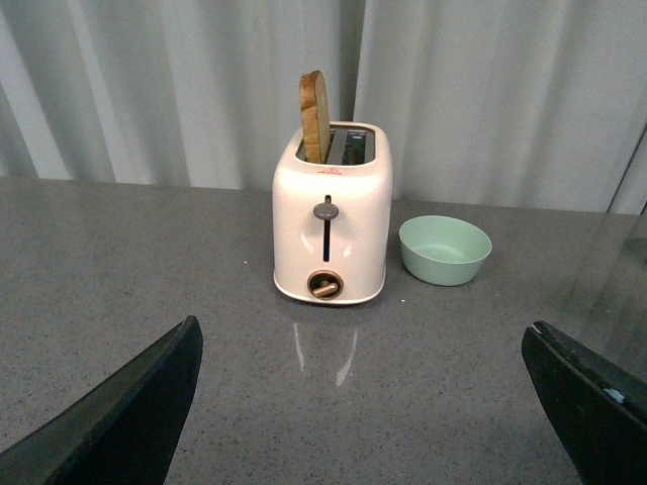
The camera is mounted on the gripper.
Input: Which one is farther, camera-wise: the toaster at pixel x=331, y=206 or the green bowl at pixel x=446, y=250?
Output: the green bowl
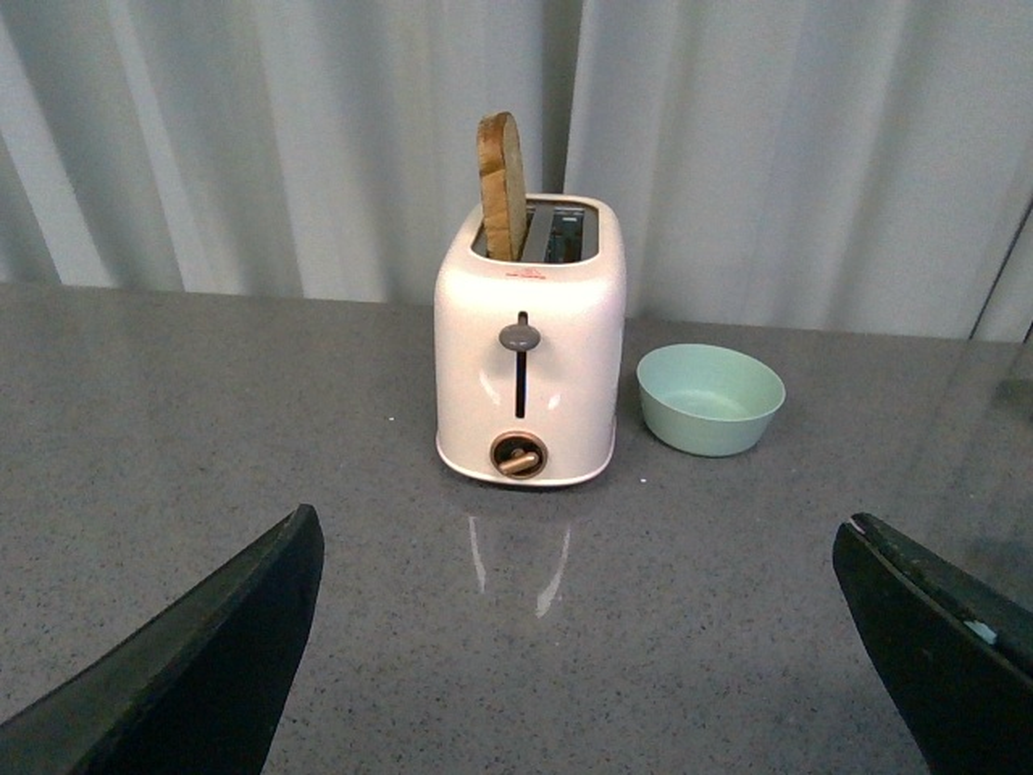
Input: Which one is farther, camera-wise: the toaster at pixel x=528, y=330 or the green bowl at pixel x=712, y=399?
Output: the green bowl
